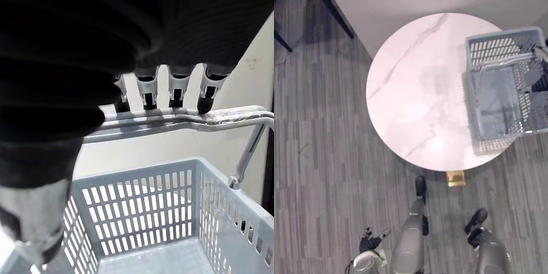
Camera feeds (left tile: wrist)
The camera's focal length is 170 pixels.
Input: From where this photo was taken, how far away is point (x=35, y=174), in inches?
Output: roughly 2.5 inches
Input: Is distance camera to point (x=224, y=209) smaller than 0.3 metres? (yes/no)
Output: yes
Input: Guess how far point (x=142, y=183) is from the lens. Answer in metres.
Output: roughly 0.310 metres
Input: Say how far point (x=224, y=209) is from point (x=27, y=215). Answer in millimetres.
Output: roughly 233 millimetres
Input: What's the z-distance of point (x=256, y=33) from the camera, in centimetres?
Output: roughly 6.5 centimetres
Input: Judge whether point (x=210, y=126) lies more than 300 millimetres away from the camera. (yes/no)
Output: no
